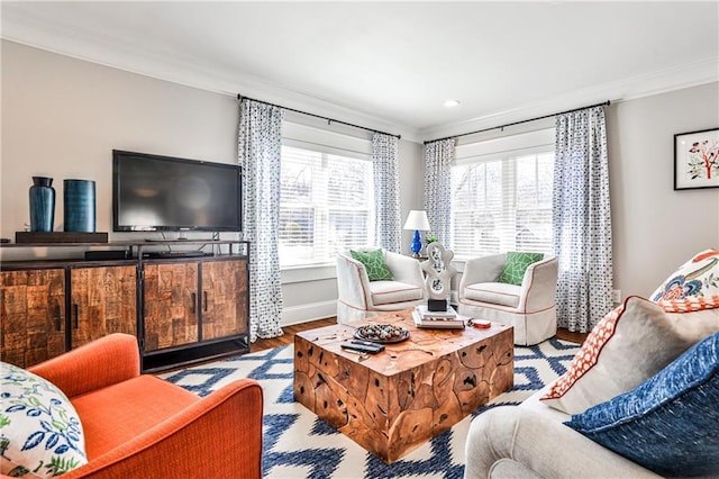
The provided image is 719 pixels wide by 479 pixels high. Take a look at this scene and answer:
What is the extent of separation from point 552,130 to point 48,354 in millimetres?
4857

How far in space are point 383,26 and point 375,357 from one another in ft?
7.33

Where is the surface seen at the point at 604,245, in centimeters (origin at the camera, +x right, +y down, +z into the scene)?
(243, 6, 366)

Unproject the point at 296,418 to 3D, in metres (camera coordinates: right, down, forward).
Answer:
(-0.35, 0.99, 2.04)

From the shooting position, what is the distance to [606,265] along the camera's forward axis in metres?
3.65

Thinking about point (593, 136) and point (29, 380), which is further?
point (593, 136)

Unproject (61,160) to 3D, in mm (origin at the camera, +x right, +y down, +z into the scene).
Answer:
(-2192, -582, 2713)

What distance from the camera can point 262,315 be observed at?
3.64 metres

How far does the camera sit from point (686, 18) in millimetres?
2521

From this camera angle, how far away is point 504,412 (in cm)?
95

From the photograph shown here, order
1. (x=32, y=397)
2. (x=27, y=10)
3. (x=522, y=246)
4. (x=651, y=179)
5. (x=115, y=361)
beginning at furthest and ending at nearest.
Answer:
(x=522, y=246) > (x=651, y=179) > (x=27, y=10) > (x=115, y=361) > (x=32, y=397)

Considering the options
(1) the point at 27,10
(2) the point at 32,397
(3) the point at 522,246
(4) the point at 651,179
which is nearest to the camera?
(2) the point at 32,397

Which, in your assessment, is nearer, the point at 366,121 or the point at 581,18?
the point at 581,18

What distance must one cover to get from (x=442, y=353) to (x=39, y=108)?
3.19 metres

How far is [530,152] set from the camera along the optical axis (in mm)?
4281

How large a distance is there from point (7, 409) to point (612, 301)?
4385 millimetres

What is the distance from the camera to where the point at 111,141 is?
9.57 feet

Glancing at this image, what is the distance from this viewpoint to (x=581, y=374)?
95 centimetres

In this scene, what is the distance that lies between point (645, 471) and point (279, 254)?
350 centimetres

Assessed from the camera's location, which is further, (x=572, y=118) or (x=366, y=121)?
(x=366, y=121)

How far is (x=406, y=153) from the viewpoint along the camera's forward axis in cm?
523

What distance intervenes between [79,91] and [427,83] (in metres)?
2.95

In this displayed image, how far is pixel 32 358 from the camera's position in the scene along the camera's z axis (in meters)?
2.23
